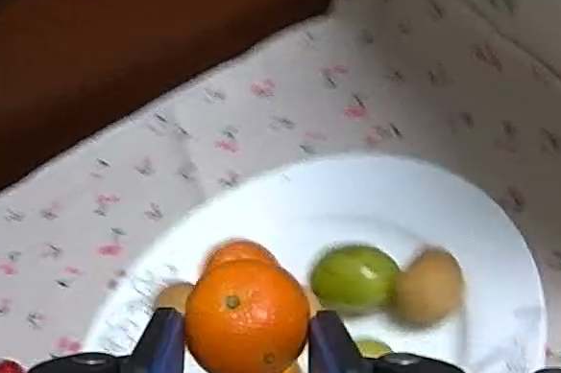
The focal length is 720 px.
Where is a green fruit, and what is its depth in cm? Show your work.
Location: (355, 277)
Opposite edges: (315, 264), (392, 292)
Size in the image = sqrt((392 - 315)^2 + (292 - 264)^2) = 82 px
Actual size: about 3.2 cm
Depth = focal length * actual size / size in the image = 720 * 3.2 / 82 = 28.1 cm
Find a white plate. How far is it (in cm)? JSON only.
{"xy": [307, 208], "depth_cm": 33.6}
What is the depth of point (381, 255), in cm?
27.4
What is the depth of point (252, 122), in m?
0.414
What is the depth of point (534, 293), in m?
0.240
